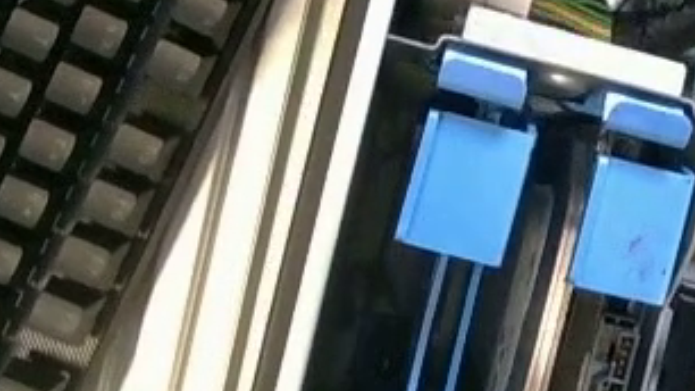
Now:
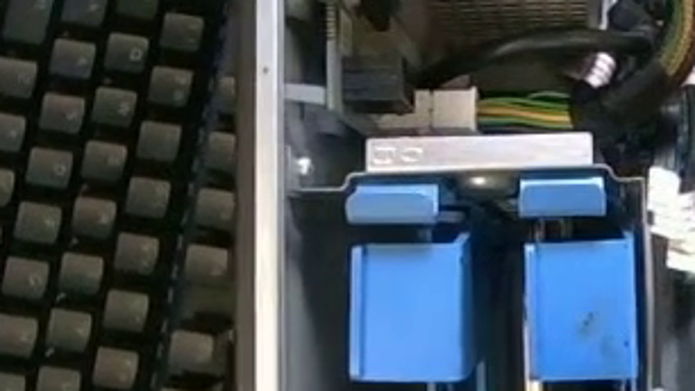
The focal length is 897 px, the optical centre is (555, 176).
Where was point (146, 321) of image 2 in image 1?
[92, 105]
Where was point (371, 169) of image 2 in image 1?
[467, 37]
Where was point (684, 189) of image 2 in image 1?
hidden
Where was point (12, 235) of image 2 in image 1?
out of view
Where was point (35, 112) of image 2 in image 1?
out of view
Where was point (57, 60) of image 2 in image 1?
out of view
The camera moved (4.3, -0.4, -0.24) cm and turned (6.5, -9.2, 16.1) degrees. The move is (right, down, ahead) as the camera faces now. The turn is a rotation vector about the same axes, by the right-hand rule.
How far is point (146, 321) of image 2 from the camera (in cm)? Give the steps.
In image 1: (92, 105)
Lens distortion: small
Without the rotation = (92, 105) rotated by (-6.5, 9.2, -16.1) degrees = (271, 311)
Parallax in x = 271 - 146 = 125 px
Pixels from centre = 271 - 555 = -284 px
Depth = (focal length * move right - pixels from centre * move ahead) / parallax = (897 * 4.3 - (-284) * (-0.24)) / 125 = (3857.1 - 68.16) / 125 = 3788.94 / 125 = 30.3 cm
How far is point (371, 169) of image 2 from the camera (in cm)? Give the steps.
In image 1: (467, 37)
Lens distortion: small
Without the rotation = (467, 37) rotated by (-6.5, 9.2, -16.1) degrees = (589, 149)
Parallax in x = 589 - 371 = 218 px
Pixels from centre = 589 - 555 = 34 px
Depth = (focal length * move right - pixels from centre * move ahead) / parallax = (897 * 4.3 - 34 * (-0.24)) / 218 = (3857.1 - (-8.16)) / 218 = 3865.26 / 218 = 17.7 cm
